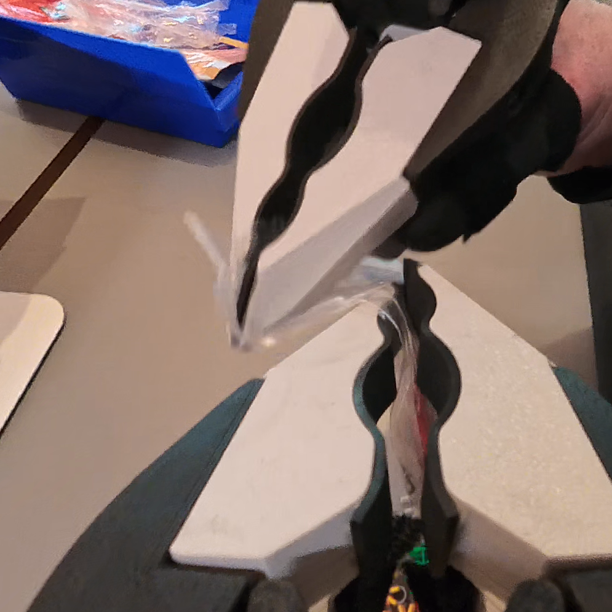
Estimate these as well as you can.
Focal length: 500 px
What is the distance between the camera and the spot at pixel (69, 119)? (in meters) 0.607 m
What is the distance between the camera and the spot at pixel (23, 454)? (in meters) 0.365 m
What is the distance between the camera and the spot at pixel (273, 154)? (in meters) 0.144 m
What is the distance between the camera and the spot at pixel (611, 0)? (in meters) 0.176 m
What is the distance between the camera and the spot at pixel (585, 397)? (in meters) 0.079 m
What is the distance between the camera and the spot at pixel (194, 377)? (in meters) 0.379 m
